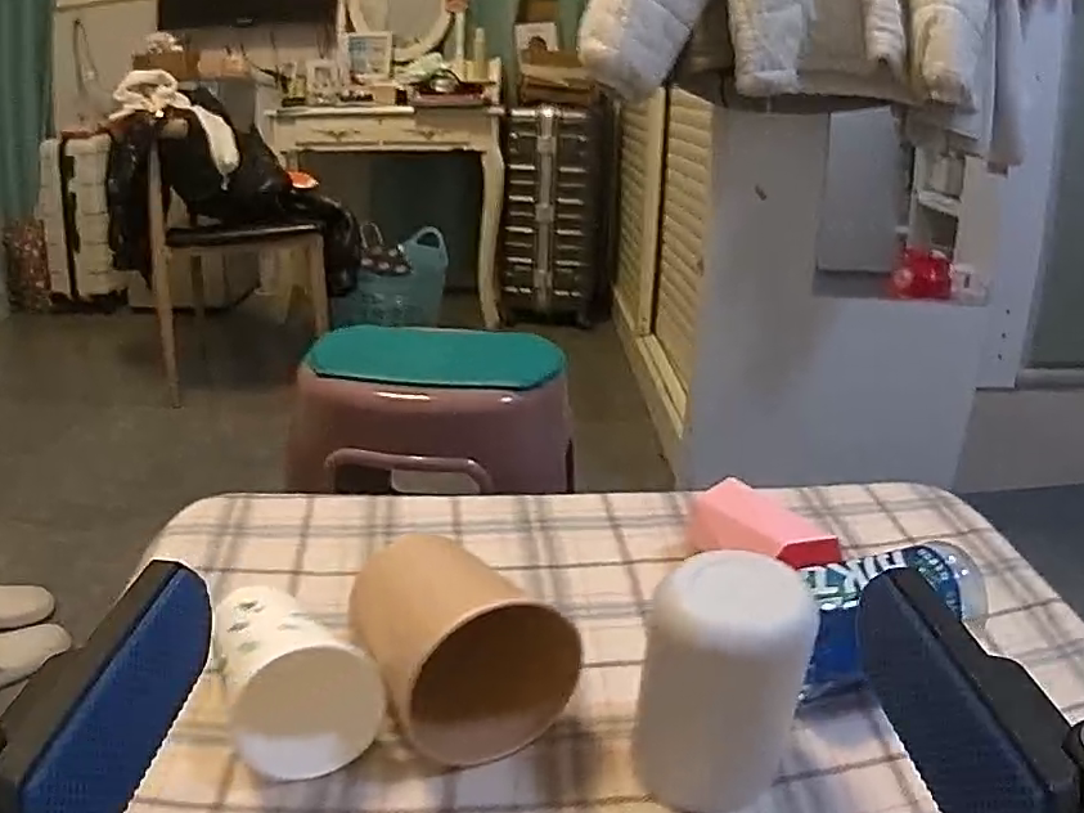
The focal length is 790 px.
1. To centre the white cup seen at <306, 699> in the photo, should the camera be panned left or right?
left
2. To drag the brown paper cup seen at <478, 664> away from the white cup seen at <306, 699>, should I pull it leftward in the picture?
no
